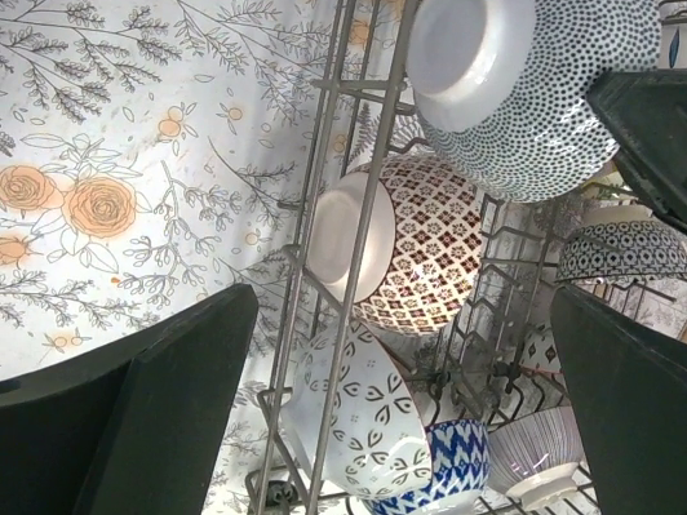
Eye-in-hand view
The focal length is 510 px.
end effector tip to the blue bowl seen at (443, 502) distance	27.2 cm.
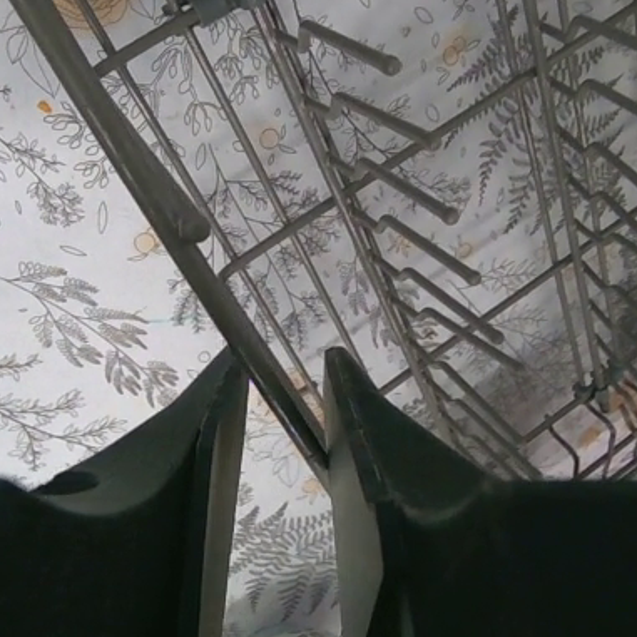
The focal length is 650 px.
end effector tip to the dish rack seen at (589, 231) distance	28.9 cm.
